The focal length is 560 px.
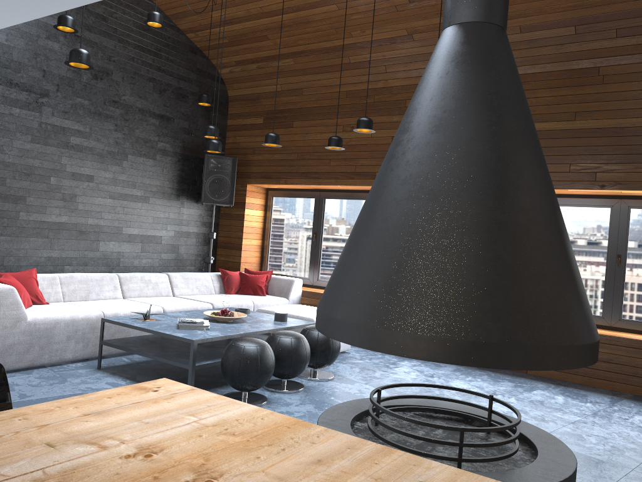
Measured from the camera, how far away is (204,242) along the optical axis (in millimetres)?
8243

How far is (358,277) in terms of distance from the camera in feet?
7.16

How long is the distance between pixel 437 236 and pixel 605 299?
4700 millimetres

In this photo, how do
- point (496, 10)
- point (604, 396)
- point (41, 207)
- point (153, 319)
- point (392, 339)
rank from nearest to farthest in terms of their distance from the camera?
point (392, 339) < point (496, 10) < point (153, 319) < point (604, 396) < point (41, 207)

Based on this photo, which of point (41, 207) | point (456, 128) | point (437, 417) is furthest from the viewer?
point (41, 207)

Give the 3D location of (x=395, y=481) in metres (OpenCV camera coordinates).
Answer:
(0.17, 0.53, 1.23)

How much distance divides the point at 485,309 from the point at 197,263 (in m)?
6.67

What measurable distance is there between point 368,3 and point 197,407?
554 cm

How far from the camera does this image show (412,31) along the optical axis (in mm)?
6342

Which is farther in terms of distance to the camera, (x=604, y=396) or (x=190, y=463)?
(x=604, y=396)

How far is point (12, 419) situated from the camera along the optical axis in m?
1.41

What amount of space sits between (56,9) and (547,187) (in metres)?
2.41

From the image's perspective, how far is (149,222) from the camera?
7387 millimetres

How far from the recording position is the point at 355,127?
7186 mm

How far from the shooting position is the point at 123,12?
684cm

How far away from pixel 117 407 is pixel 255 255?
689 cm

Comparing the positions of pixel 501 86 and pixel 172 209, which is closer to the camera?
pixel 501 86

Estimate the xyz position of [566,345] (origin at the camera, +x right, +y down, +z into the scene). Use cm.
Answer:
(87, 37, 196)

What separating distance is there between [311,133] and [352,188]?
94 centimetres

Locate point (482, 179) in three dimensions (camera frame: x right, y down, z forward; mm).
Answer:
(607, -226, 2091)

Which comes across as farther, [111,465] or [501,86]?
[501,86]

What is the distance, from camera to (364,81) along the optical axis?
7114mm

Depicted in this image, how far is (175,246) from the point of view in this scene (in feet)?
25.5
